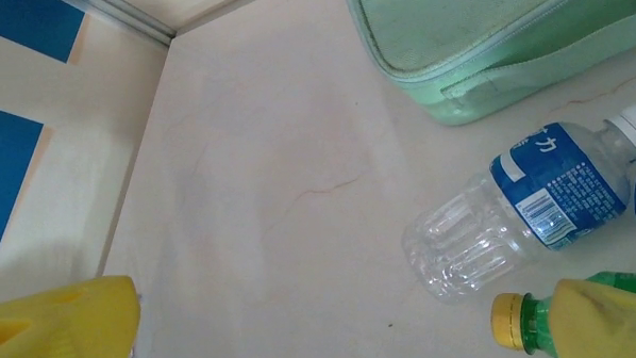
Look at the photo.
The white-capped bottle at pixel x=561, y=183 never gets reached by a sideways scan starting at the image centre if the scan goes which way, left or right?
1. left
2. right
1

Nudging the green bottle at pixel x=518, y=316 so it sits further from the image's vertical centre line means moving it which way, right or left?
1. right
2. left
1

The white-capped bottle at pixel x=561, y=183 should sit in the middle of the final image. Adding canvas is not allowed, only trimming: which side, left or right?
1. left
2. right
1

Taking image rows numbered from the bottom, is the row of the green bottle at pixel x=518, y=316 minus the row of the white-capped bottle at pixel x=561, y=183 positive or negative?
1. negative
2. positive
1

